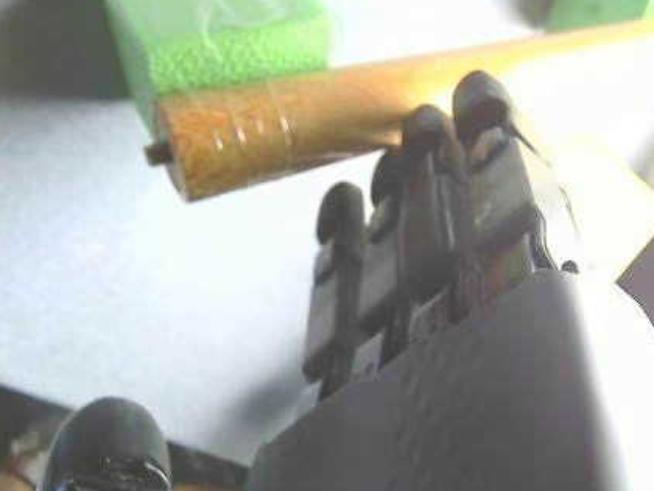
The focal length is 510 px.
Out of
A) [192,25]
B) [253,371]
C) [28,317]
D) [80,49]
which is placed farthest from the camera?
[253,371]

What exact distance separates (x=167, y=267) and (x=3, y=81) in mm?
129

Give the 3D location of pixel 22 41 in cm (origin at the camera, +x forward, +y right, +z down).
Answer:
(19.2, -10.6, -7.1)

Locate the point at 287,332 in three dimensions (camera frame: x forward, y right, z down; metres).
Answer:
(0.425, -0.033, 0.073)

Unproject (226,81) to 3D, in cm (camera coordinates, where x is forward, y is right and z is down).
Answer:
(14.6, -2.7, -4.4)

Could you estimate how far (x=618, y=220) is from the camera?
1.235 ft

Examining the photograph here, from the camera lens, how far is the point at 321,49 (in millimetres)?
152

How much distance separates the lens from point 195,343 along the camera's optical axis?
0.372 metres

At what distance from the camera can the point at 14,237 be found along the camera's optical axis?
0.800 ft

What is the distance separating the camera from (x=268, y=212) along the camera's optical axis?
31.1cm

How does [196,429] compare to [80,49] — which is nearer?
[80,49]

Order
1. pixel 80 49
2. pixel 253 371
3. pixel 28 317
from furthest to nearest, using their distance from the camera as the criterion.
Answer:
1. pixel 253 371
2. pixel 28 317
3. pixel 80 49

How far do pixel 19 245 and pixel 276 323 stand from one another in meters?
0.198

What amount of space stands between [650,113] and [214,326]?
422 millimetres

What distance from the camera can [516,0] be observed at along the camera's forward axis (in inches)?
11.12

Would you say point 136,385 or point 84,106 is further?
point 136,385

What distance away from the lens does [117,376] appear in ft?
1.169

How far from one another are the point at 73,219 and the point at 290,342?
8.98 inches

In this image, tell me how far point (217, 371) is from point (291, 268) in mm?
119

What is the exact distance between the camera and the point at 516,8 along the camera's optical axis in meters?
0.286

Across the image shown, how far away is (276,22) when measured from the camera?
14.6cm

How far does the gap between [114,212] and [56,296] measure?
0.061 meters

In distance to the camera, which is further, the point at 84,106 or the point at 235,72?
the point at 84,106
